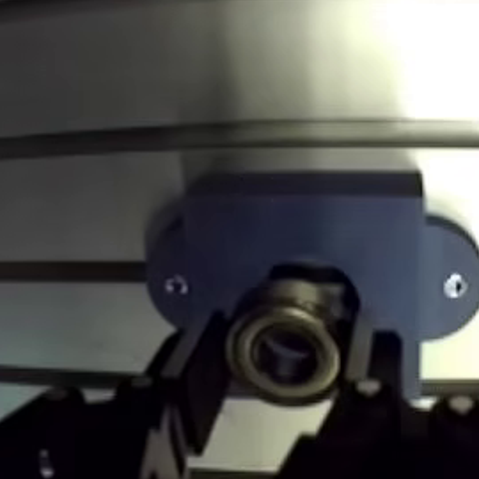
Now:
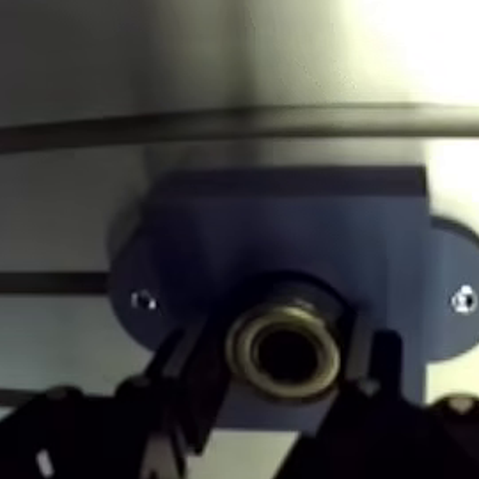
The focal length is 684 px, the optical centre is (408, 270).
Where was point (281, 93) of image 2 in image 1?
[300, 108]
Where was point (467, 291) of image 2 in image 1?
[457, 279]
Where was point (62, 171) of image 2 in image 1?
[107, 172]
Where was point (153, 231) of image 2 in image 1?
[191, 224]
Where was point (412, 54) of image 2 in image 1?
[411, 77]
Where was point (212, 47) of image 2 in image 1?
[241, 68]
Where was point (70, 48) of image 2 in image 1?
[116, 66]
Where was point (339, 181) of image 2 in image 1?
[350, 184]
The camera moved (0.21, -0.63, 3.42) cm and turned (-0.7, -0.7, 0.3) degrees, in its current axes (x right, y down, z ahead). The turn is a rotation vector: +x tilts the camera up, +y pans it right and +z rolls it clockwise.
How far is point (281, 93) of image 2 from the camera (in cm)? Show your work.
Match in image 1: (300, 108)
Lens distortion: too large to triangulate
Estimated depth ~ 17.8 cm
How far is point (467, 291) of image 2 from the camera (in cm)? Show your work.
Match in image 1: (457, 279)
Lens distortion: small
Corrected for the turn = (457, 279) rotated by (0.7, 0.7, -0.3) degrees = (465, 270)
Shift in y = 270 - 291 = -21 px
Pixels from centre = 270 - 270 = 0 px
Depth = (focal length * move down - pixels from centre * move ahead) / shift = (684 * (-0.63) - 0 * 3.42) / (-21) = (-430.92 - 0) / (-21) = -430.92 / (-21) = 20.5 cm
